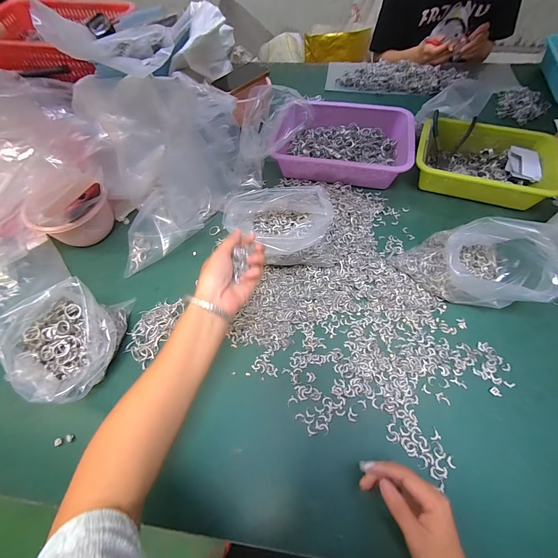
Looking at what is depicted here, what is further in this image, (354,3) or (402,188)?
(354,3)

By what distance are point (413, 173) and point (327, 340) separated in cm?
44.8

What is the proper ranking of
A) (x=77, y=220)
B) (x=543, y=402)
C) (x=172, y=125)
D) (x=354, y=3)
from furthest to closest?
(x=354, y=3) > (x=172, y=125) > (x=77, y=220) > (x=543, y=402)

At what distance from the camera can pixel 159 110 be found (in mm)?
646

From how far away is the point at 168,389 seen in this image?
0.920ft

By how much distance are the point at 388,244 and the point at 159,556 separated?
799mm

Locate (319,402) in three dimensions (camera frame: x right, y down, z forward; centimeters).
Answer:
(5.9, 17.9, 40.2)

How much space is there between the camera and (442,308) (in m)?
0.467

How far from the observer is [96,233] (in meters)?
0.560

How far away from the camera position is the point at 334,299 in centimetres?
48.1

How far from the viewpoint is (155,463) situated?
10.73 inches

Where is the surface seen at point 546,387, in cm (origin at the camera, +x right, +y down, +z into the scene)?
(38.5, 15.6, 39.7)

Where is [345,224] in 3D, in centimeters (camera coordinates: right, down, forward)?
(13.4, -11.0, 56.1)

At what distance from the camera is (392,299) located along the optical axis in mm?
473

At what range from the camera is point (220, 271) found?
323 millimetres

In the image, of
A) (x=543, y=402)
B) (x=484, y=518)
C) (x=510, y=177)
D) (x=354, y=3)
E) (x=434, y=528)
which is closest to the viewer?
(x=434, y=528)

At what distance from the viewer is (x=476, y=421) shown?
38.3cm

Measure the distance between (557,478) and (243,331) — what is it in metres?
0.453

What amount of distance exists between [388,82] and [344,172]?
453mm

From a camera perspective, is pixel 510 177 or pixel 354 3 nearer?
pixel 510 177

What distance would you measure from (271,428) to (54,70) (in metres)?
1.032

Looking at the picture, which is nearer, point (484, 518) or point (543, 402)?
point (484, 518)

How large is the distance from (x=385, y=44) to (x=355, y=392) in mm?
1195
